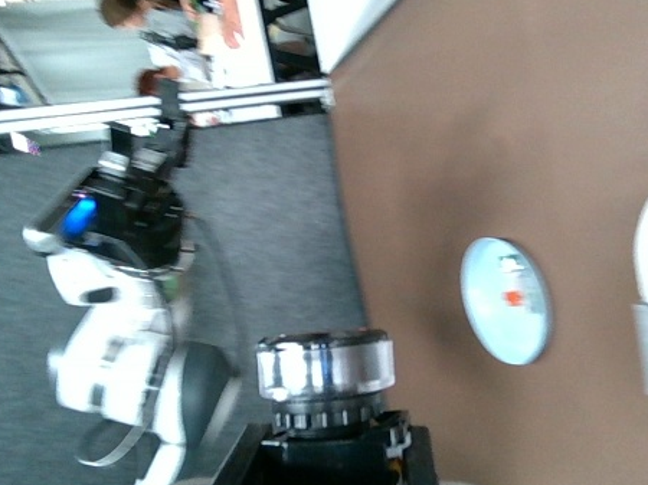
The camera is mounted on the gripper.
Of the spot at pixel (578,48) and the orange switch near (514,298), the one sitting further away is the orange switch near (514,298).
Of the spot at pixel (272,235) and the spot at pixel (405,281), the one sitting further away is the spot at pixel (272,235).
Of the spot at pixel (210,376) and the spot at pixel (434,317), the one sitting further away is the spot at pixel (434,317).
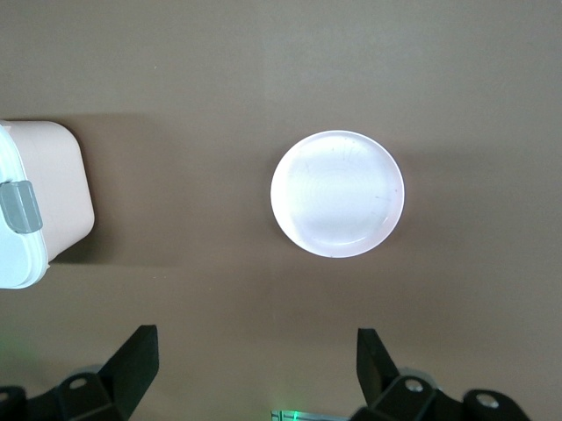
Of the spot at pixel (143,109) and the spot at pixel (239,313), the one sitting further away is the spot at pixel (239,313).
Of the spot at pixel (110,174) and the spot at pixel (385,54), the one sitting further away is the spot at pixel (110,174).
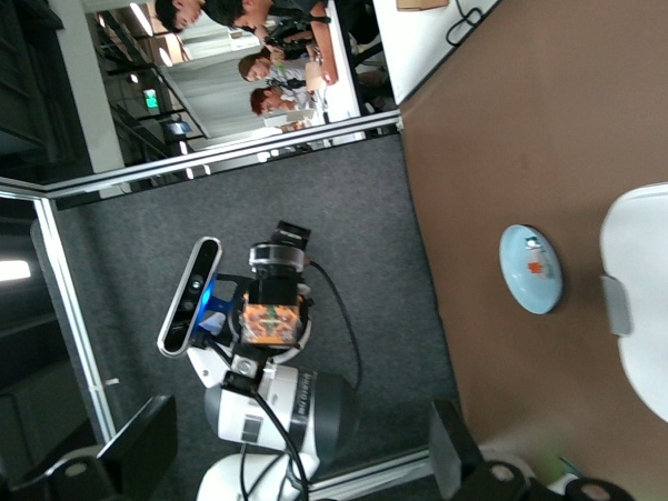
Of the spot at pixel (192,280) and the spot at pixel (339,46), the one sitting further away is the spot at pixel (339,46).
Of the spot at pixel (368,418) and the spot at pixel (528,61), the one sitting further away is the spot at pixel (368,418).
